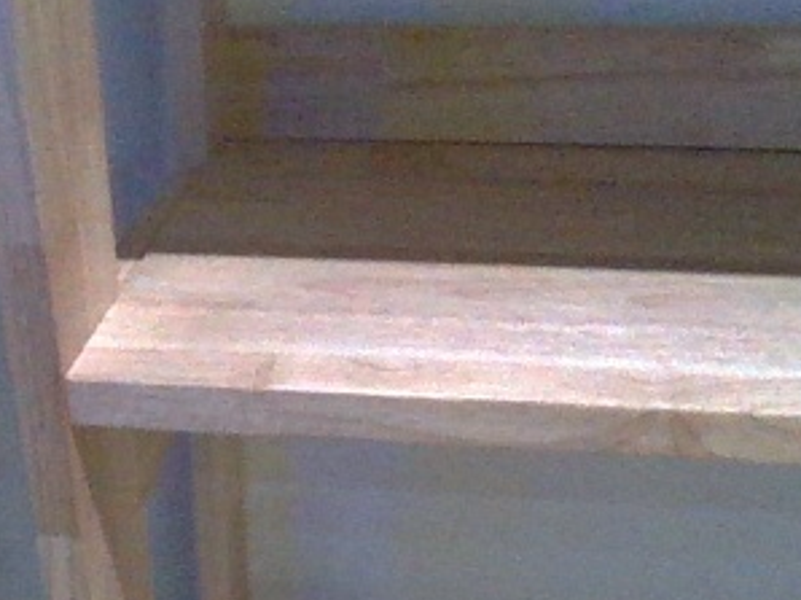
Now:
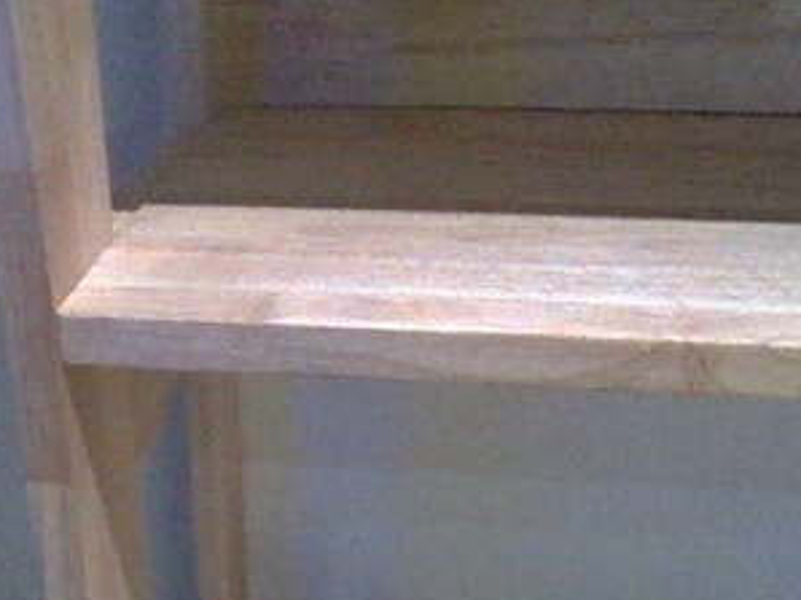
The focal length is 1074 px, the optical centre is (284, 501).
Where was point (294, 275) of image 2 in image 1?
[294, 335]
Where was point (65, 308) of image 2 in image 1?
[73, 371]
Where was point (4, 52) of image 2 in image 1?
[14, 135]
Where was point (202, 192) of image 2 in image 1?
[205, 239]
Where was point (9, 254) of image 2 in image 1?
[19, 322]
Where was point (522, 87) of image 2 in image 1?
[519, 123]
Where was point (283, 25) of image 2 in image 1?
[283, 62]
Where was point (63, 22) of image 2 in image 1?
[71, 98]
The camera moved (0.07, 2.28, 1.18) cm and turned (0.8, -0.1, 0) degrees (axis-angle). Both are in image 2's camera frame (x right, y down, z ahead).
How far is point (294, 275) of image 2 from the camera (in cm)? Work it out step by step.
Same point in image 1: (294, 335)
Lens distortion: small
Corrected for the turn = (294, 335) rotated by (-0.8, 0.1, 0) degrees = (296, 350)
Shift in y = 350 - 275 = 75 px
Pixels from centre = 350 - 501 = -151 px
Depth = (focal length * move down - pixels from centre * move ahead) / shift = (1074 * 2.28 - (-151) * 1.18) / 75 = (2448.72 - (-178.18)) / 75 = 2626.9 / 75 = 35.0 cm
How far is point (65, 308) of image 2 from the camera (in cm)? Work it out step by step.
Same point in image 1: (73, 371)
Lens distortion: small
Corrected for the turn = (73, 371) rotated by (-0.8, 0.1, 0) degrees = (75, 386)
Shift in y = 386 - 308 = 78 px
Pixels from centre = 386 - 501 = -115 px
Depth = (focal length * move down - pixels from centre * move ahead) / shift = (1074 * 2.28 - (-115) * 1.18) / 78 = (2448.72 - (-135.7)) / 78 = 2584.42 / 78 = 33.1 cm
